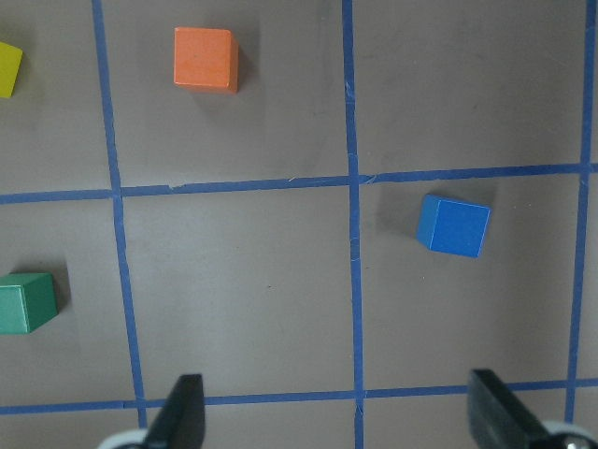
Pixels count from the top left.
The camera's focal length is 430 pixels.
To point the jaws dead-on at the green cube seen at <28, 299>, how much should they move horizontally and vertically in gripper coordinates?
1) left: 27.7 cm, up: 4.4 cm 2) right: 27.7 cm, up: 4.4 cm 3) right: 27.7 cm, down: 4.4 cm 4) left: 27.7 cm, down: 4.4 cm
4) left: 27.7 cm, down: 4.4 cm
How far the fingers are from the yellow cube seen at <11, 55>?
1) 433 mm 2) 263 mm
1) 433 mm
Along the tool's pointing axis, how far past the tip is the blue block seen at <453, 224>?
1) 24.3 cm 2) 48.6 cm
1) 24.3 cm
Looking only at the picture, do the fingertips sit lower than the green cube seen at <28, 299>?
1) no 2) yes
2) yes
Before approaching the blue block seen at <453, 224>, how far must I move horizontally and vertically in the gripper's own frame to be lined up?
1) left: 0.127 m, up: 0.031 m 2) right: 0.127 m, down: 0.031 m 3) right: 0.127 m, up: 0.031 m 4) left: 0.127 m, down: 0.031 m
3) right: 0.127 m, up: 0.031 m
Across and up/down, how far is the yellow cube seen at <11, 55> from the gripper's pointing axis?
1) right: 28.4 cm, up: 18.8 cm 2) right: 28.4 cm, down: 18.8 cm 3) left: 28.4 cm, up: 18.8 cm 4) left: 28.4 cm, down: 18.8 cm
3) left: 28.4 cm, up: 18.8 cm
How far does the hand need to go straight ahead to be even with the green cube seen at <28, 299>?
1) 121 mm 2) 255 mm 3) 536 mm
2) 255 mm
